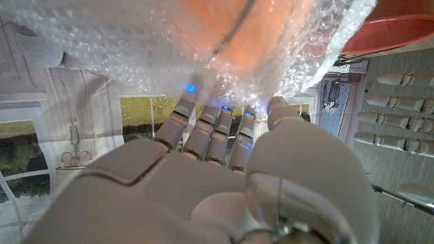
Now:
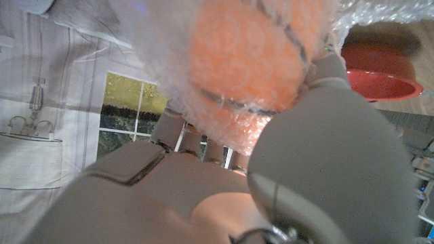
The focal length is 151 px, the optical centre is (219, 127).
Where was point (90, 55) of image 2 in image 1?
[102, 87]
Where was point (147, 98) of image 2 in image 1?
[157, 110]
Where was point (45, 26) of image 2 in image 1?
[64, 75]
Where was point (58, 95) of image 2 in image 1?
[88, 128]
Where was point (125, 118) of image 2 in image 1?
[143, 134]
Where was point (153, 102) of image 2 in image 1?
[164, 112]
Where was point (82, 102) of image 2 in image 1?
[106, 128]
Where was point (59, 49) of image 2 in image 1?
[78, 89]
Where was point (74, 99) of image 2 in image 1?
[100, 128]
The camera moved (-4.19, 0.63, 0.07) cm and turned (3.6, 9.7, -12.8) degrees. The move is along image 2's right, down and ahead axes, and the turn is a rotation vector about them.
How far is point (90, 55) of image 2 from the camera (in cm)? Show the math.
Same point in image 1: (102, 87)
Lens distortion: small, but non-square pixels can throw off triangulation
Depth ≈ 32.4 cm
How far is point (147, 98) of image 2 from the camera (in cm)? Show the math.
Same point in image 1: (157, 110)
Lens distortion: small
Corrected for the turn = (157, 110) rotated by (-3.6, -9.7, 12.8) degrees = (130, 101)
Shift in x = 130 − 147 = -17 px
Pixels from centre = 130 − 219 = -89 px
Depth = (focal length × move right − pixels from centre × move ahead) ÷ shift = (151 × (-4.19) − (-89) × 0.07) ÷ (-17) = (-632.69 − (-6.23)) ÷ (-17) = -626.46 ÷ (-17) = 36.9 cm
